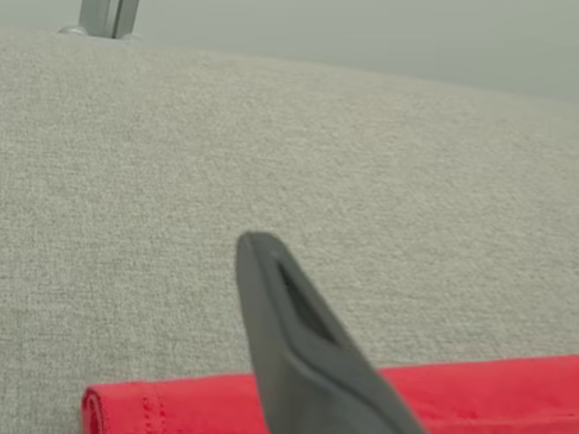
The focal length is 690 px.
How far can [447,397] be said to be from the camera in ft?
0.81

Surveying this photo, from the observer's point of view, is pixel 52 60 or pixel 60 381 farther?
pixel 52 60

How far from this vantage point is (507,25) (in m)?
0.88

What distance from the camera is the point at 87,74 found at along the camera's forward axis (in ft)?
1.22

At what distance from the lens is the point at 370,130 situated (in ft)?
1.36

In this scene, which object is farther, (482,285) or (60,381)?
(482,285)

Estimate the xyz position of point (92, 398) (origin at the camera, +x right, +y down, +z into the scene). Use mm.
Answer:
(-55, 52, 189)

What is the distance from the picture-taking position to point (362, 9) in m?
0.81

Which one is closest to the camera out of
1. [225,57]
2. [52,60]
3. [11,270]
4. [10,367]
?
[10,367]

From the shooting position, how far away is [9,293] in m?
0.22

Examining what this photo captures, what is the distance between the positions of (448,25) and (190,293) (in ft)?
2.24

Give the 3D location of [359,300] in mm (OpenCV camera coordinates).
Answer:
(25, 32, 283)

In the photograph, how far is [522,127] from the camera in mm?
496

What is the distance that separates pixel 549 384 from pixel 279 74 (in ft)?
0.87

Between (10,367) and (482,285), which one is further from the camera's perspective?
(482,285)

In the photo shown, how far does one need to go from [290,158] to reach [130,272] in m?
0.13

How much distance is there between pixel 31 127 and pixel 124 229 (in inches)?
3.19

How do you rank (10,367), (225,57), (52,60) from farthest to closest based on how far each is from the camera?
(225,57)
(52,60)
(10,367)

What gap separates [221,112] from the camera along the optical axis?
0.38 meters

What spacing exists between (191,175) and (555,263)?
170mm

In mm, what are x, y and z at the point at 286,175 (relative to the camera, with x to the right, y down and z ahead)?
(-2, -21, 341)

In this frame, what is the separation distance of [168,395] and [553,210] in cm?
26.6

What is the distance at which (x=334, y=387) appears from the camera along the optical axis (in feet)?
0.26
